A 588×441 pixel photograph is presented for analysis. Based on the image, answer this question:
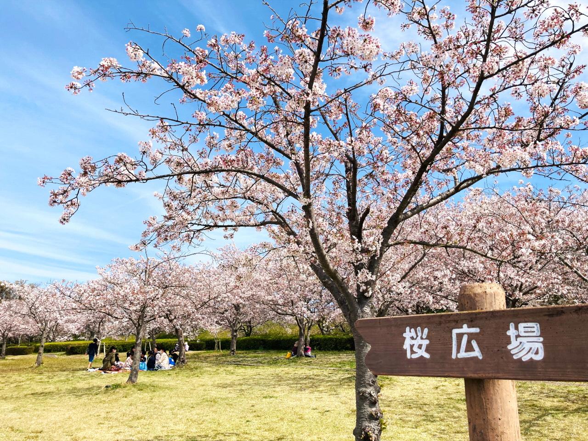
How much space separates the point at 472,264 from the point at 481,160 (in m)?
8.08

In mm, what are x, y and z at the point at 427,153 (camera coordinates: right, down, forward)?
(2318, -1165, 6605)

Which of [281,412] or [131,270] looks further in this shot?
[131,270]

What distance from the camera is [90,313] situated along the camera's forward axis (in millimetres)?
25688

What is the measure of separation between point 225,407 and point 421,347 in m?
8.44

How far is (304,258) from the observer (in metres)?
6.50

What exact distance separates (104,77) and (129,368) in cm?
1755

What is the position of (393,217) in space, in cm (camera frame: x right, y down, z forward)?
(148, -4, 568)

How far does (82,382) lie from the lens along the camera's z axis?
47.0 feet

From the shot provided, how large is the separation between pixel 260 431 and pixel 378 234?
14.4ft

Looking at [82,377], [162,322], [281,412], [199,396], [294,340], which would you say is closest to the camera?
[281,412]

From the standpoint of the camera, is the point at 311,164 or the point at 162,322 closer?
the point at 311,164

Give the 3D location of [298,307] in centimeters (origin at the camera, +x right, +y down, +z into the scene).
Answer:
(24, 482, 2122)

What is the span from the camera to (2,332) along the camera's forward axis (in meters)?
29.6

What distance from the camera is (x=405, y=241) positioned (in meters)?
6.34

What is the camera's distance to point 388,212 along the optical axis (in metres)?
8.85

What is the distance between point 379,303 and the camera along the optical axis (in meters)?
15.3

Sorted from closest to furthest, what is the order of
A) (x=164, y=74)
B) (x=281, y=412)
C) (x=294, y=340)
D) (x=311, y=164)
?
1. (x=164, y=74)
2. (x=311, y=164)
3. (x=281, y=412)
4. (x=294, y=340)

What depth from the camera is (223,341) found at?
3362 centimetres

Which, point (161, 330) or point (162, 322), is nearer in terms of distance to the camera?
point (162, 322)

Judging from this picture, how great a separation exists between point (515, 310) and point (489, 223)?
29.7ft

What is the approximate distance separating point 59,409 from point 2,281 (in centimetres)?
4147

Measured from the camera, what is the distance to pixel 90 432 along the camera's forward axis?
7.52 meters
